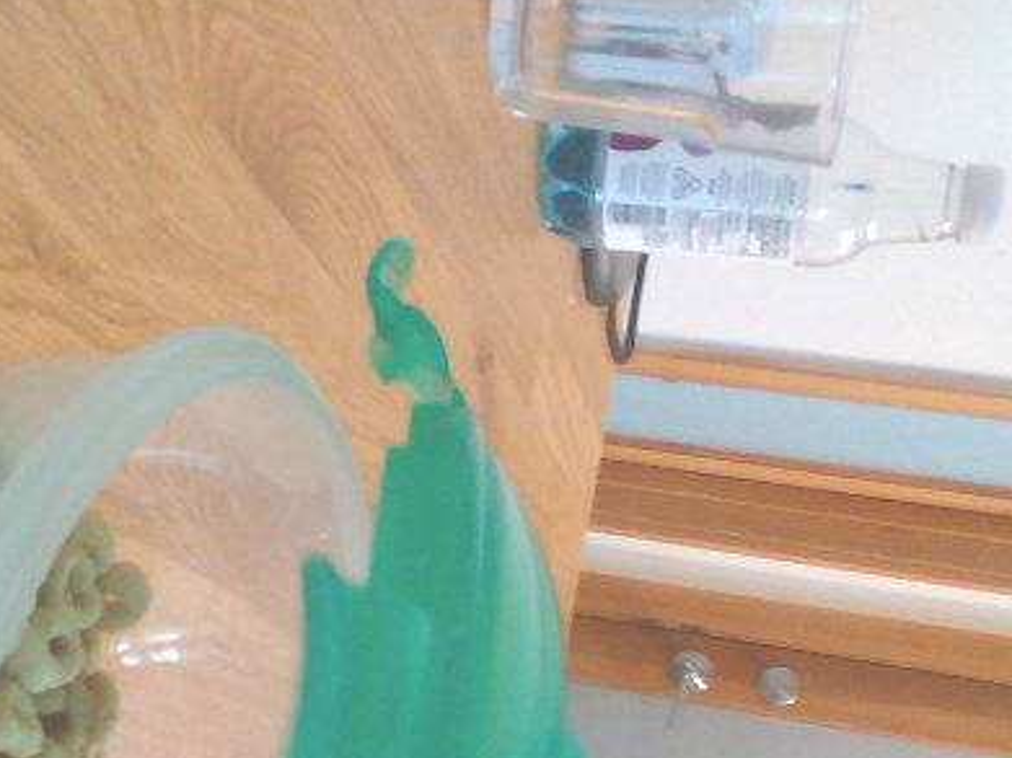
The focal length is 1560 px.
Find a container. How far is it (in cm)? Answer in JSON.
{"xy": [718, 68], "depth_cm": 61.2}
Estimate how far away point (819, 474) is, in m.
2.21
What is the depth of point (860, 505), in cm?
231.3
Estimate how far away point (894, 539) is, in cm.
228.3
